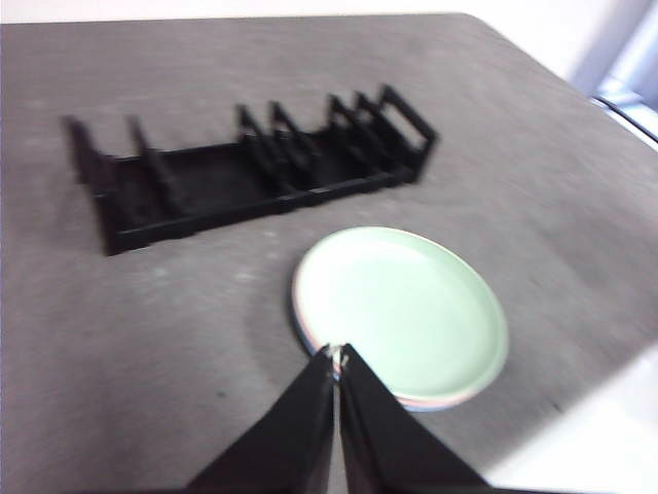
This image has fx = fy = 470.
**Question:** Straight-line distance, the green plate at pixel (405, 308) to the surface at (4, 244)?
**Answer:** 0.386 m

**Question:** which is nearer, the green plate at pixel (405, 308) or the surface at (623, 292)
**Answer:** the green plate at pixel (405, 308)

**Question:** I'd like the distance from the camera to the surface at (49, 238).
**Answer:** 0.446 m

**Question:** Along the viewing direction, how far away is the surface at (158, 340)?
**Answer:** 0.405 m

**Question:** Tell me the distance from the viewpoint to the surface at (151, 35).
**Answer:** 0.726 m

